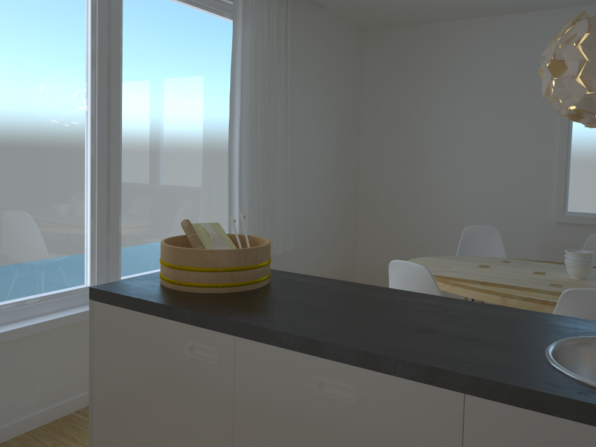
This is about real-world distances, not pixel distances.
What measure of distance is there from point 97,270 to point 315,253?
2309mm

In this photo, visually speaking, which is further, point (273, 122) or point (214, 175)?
point (273, 122)

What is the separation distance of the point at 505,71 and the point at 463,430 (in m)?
4.29

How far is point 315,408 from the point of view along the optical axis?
52.1 inches

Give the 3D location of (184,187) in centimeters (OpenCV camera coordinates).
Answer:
(-76, -24, 363)

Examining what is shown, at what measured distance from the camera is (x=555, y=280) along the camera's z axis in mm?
3080

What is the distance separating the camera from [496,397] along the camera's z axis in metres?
1.09

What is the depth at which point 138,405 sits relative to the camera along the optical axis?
5.48ft

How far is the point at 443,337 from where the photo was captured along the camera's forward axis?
134cm

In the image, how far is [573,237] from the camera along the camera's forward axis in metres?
4.58

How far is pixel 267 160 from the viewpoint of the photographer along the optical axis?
4.06 m

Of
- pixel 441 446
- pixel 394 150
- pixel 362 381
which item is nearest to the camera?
pixel 441 446

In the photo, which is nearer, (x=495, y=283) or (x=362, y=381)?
(x=362, y=381)

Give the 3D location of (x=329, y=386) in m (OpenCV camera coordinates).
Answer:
(0.07, 0.39, 1.31)

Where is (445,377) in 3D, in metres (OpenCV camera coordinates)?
(0.31, 0.32, 1.14)

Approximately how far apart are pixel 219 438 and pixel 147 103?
2339 millimetres

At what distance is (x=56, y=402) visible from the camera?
113 inches

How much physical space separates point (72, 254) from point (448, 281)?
2066 millimetres

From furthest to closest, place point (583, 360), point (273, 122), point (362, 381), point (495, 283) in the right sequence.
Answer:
1. point (273, 122)
2. point (495, 283)
3. point (583, 360)
4. point (362, 381)

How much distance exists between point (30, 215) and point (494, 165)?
12.5 feet

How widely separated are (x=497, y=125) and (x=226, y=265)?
3840mm

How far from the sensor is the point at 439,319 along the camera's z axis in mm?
1488

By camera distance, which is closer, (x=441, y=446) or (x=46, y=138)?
(x=441, y=446)
